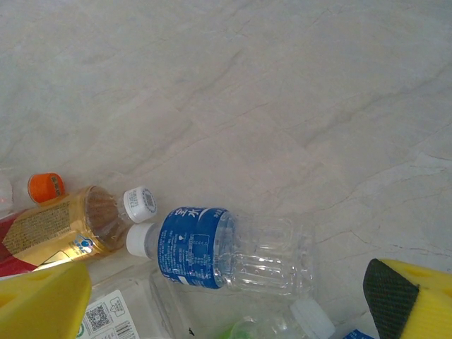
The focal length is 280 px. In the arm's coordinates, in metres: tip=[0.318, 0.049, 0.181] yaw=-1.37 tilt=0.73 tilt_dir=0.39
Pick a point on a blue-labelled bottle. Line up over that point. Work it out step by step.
Blue-labelled bottle: pixel (206, 247)
Going straight down, the gripper lands at: (251, 257)
Offset right in the picture ~ -0.033 m
Offset up in the picture ~ 0.007 m
Picture right, in the arm's axes = (cos(yaw), sin(yaw)) = (cos(-1.37), sin(-1.37)) = (0.199, -0.980)
Picture up, in the arm's axes = (-sin(yaw), cos(yaw)) = (0.980, 0.199)
Move = offset right * picture right + offset up * picture up = -0.033 * (0.199, -0.980) + 0.007 * (0.980, 0.199) = (0.000, 0.034) m
Goal = tip + move = (0.318, 0.049) + (0.000, 0.034) = (0.318, 0.083) m
Length of the move = sqrt(0.000**2 + 0.034**2) = 0.034 m
Lined up already (within 0.02 m)? 0.034 >= 0.02, so no
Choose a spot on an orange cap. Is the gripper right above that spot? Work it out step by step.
Orange cap: pixel (46, 186)
Going straight down, the gripper lands at: (251, 257)
Offset right in the picture ~ -0.207 m
Offset up in the picture ~ 0.066 m
Picture right, in the arm's axes = (cos(yaw), sin(yaw)) = (cos(-1.37), sin(-1.37)) = (0.199, -0.980)
Picture up, in the arm's axes = (-sin(yaw), cos(yaw)) = (0.980, 0.199)
Move = offset right * picture right + offset up * picture up = -0.207 * (0.199, -0.980) + 0.066 * (0.980, 0.199) = (0.023, 0.216) m
Goal = tip + move = (0.318, 0.049) + (0.023, 0.216) = (0.341, 0.265) m
Length of the move = sqrt(0.023**2 + 0.216**2) = 0.217 m
Lined up (within 0.02 m)? 0.217 >= 0.02, so no
